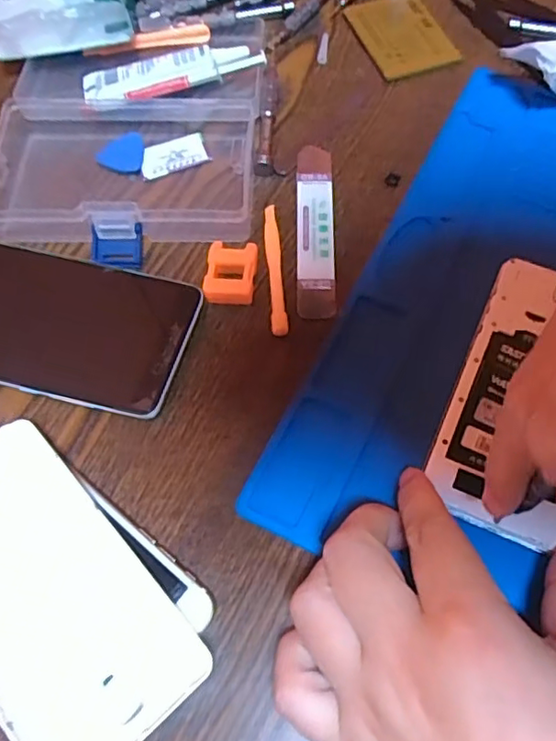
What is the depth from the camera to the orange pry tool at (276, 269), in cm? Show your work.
Edges: (269, 205), (281, 336)
Actual size across the view: about 7.2 cm
Size in pixels = sqrt((281 - 269)^2 + (336 - 205)^2) = 132 px
Focal length: about 590 px
Distance from the camera = focal length * actual size / size in pixels = 590 * 7.2 / 132 = 32.2 cm
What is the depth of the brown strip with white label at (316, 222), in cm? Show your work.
Edges: (313, 146), (317, 319)
Actual size across the view: about 9.9 cm
Size in pixels = sqrt((317 - 313)^2 + (319 - 146)^2) = 173 px
Distance from the camera = focal length * actual size / size in pixels = 590 * 9.9 / 173 = 33.8 cm
